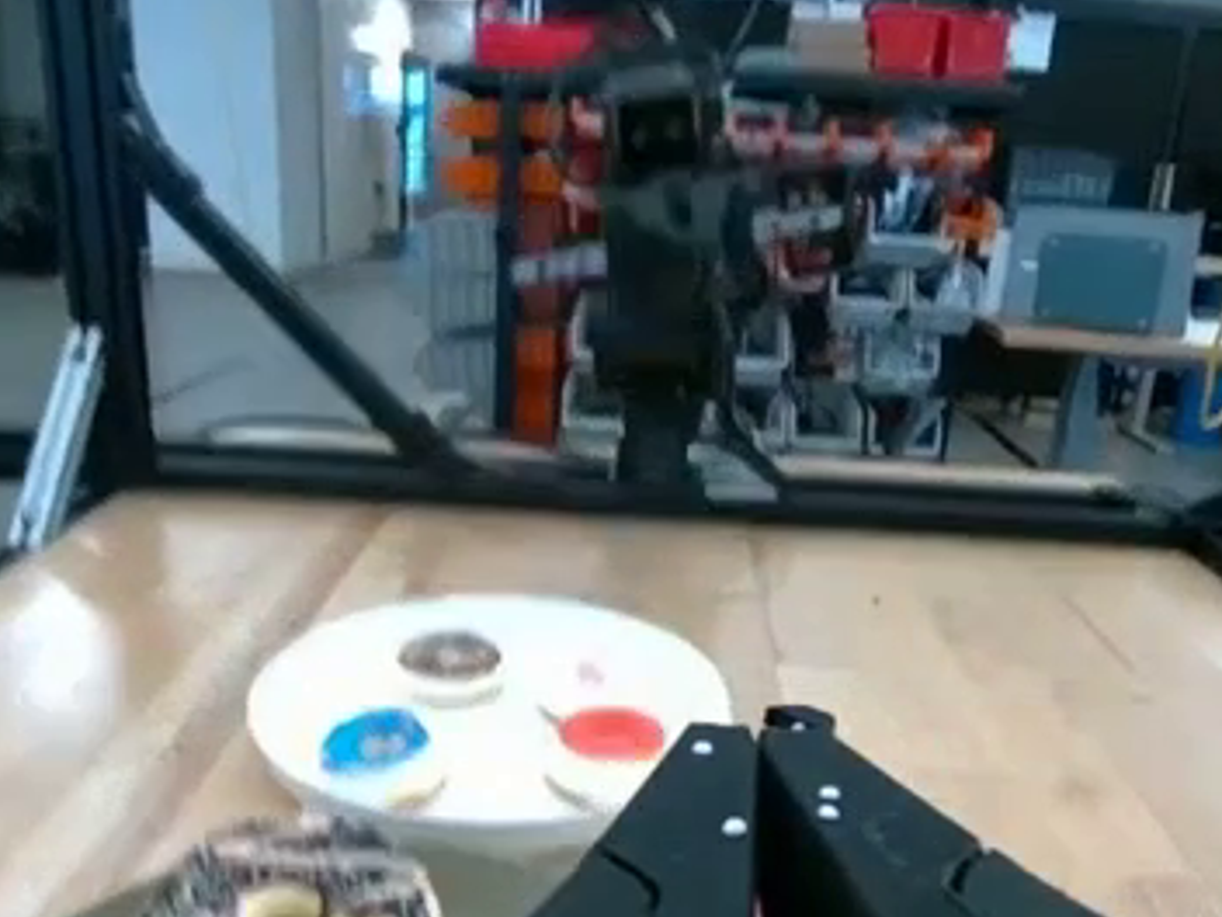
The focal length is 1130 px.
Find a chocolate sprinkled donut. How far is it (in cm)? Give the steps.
Pixel: (293, 901)
Edge pixels: (154, 897), (435, 897)
Span in pixels = 435 - 154 = 281 px
Physical span: about 7.6 cm
Depth = focal length * physical span / span in pixels = 1130 * 7.6 / 281 = 30.6 cm
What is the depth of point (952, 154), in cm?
211.7
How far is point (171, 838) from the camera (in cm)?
39.4
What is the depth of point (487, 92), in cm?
248.4
